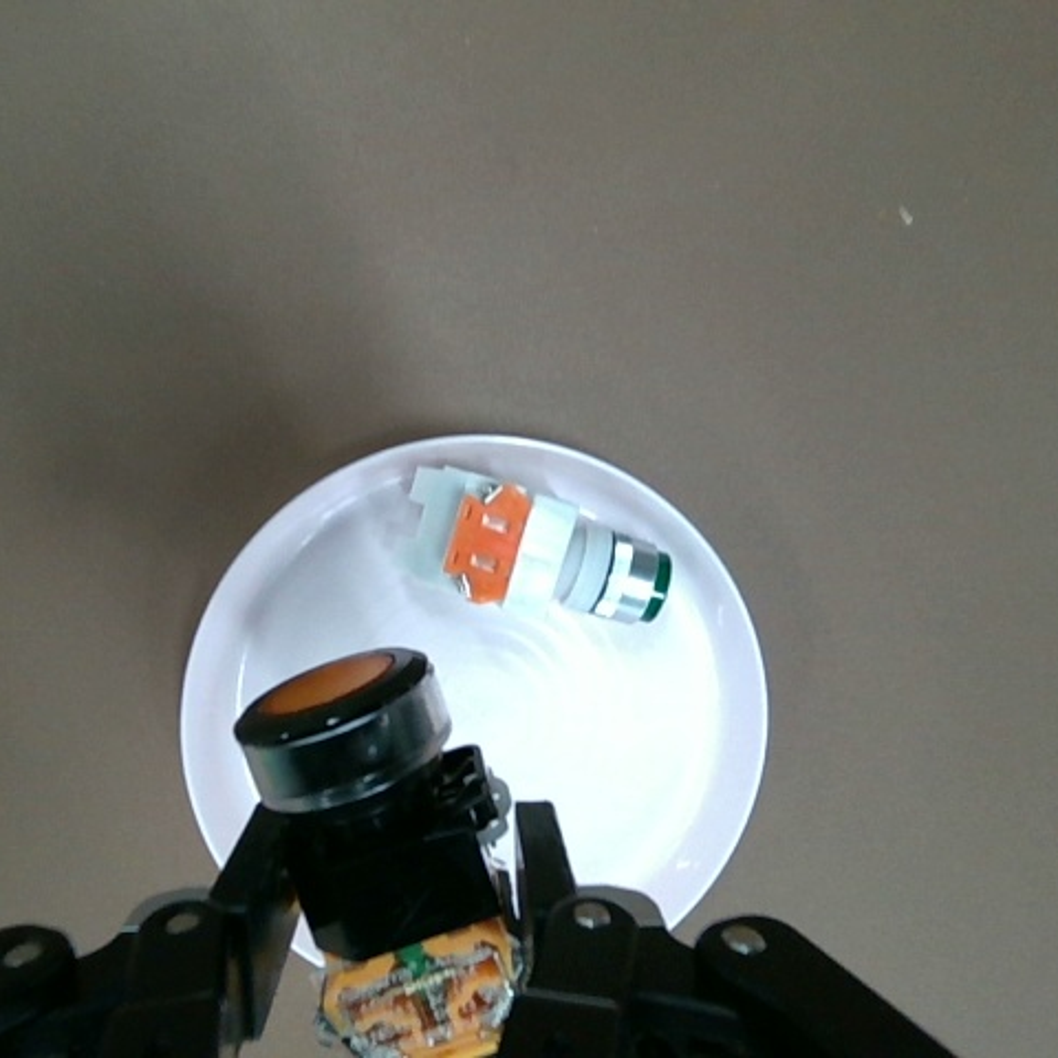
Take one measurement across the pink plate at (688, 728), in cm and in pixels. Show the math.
True size ≈ 18.0 cm
Edges: (198, 628), (766, 702)
Apparent size = √((766 − 198)² + (702 − 628)²) = 573 px
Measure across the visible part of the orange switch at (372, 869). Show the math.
True size ≈ 3.2 cm
Edges: (294, 891), (481, 840)
Apparent size = √((481 − 294)² + (891 − 840)²) = 194 px
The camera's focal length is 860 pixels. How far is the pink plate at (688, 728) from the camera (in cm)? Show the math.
Depth = focal length × true size / apparent size = 860 × 18.0 / 573 = 27.0 cm
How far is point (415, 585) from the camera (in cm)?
27.4
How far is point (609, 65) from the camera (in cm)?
26.5
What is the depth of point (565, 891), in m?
0.12
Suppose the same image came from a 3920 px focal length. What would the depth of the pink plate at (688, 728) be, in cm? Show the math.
Depth = focal length × true size / apparent size = 3920 × 18.0 / 573 = 123.1 cm
